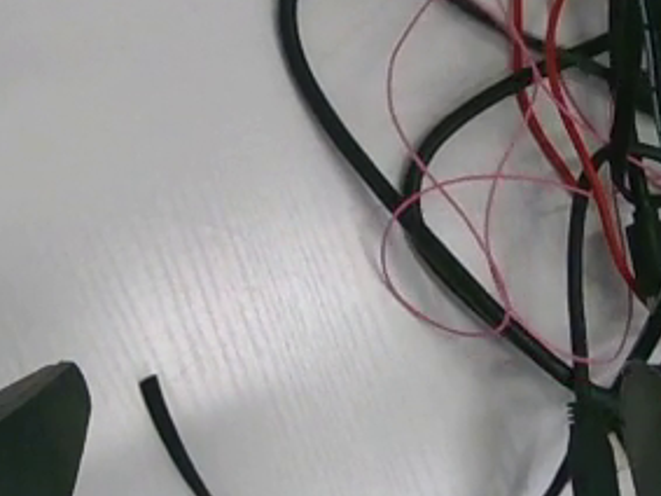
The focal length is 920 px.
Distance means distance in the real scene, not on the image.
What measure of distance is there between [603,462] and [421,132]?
0.127 meters

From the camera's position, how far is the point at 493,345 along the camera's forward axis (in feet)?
1.054

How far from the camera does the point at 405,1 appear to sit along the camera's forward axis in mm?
328

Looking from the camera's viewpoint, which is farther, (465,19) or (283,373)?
(465,19)

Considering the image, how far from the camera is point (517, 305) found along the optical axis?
0.326 metres

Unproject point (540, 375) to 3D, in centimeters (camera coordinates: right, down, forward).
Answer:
(7.6, 4.6, 32.5)

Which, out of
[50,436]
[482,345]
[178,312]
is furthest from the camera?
[482,345]

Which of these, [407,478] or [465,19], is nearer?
[407,478]

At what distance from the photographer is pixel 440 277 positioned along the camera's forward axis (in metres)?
0.313

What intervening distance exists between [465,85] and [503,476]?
0.139 metres

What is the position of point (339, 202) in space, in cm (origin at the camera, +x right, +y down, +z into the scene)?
(0.3, -1.5, 31.1)

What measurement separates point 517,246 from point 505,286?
0.015m

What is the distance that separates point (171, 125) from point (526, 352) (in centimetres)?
14.2

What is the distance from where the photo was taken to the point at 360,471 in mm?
302

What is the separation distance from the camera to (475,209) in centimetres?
32.6

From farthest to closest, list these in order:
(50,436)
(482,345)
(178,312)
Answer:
(482,345), (178,312), (50,436)

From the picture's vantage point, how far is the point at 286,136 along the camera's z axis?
0.309 metres

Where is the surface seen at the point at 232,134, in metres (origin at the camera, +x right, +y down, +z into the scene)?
(-0.032, -0.037, 0.304)

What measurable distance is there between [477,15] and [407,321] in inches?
4.53

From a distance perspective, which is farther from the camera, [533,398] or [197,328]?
[533,398]

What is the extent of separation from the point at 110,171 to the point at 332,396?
101 millimetres

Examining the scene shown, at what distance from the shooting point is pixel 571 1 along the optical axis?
0.348 meters

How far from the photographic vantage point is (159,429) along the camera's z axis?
11.15 inches
